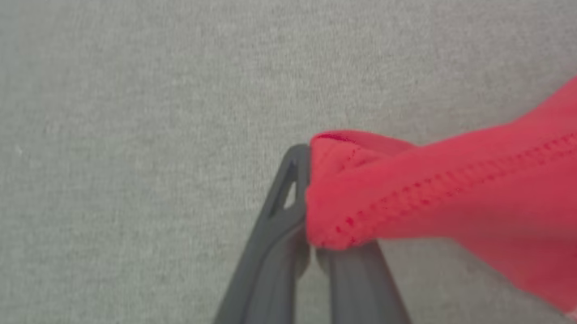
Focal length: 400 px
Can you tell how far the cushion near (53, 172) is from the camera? 207 mm.
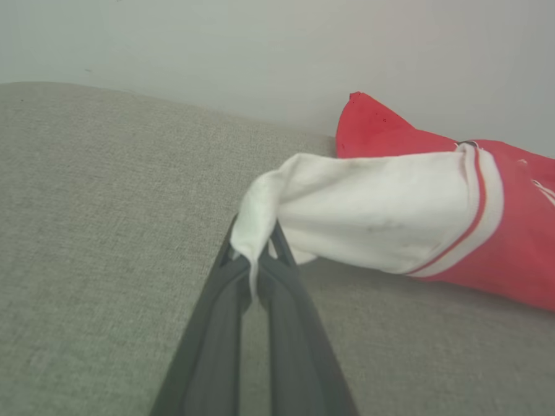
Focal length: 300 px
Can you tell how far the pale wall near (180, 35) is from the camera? 397 mm.
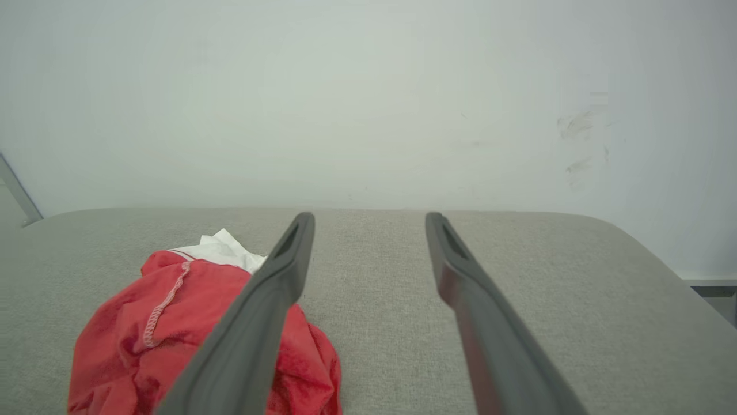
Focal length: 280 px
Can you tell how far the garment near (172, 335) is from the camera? 164 mm.
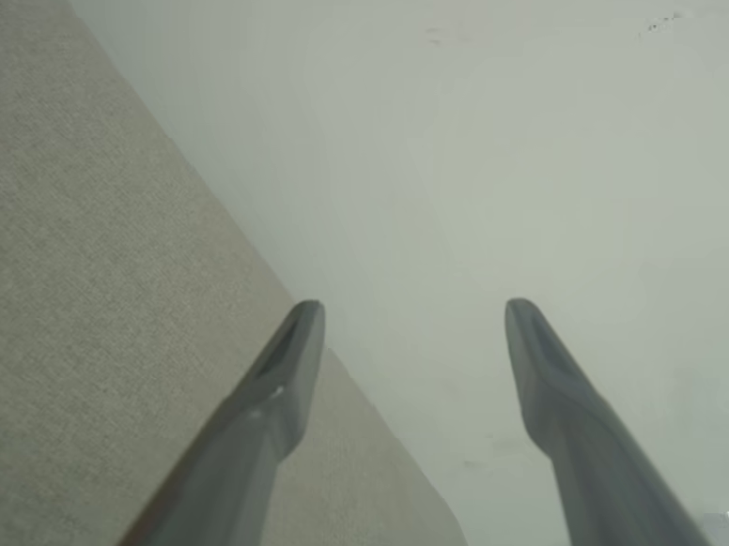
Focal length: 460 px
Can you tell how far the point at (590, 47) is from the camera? 515 mm.
